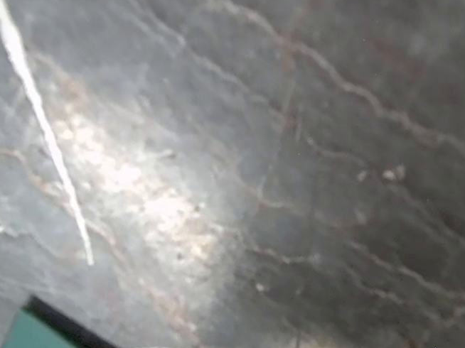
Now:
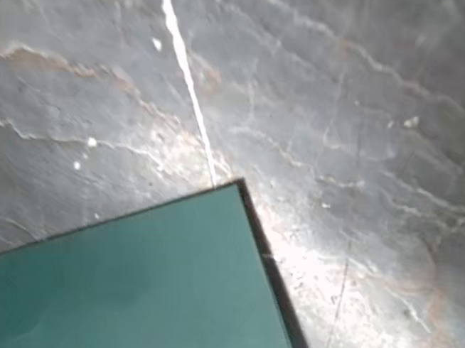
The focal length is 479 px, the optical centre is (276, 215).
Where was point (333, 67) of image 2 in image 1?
[272, 83]
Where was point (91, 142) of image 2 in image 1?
out of view
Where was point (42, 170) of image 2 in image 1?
out of view
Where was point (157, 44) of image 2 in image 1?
out of view
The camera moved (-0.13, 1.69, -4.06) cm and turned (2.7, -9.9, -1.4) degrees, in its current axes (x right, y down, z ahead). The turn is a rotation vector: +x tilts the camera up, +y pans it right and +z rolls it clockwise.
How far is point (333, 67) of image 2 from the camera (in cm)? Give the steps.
In image 1: (272, 83)
Lens distortion: small, but non-square pixels can throw off triangulation
Depth by eye ≈ 10.5 cm
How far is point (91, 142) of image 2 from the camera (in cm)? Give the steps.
In image 1: out of view, so can't triangulate
Depth by eye ≈ 13.3 cm
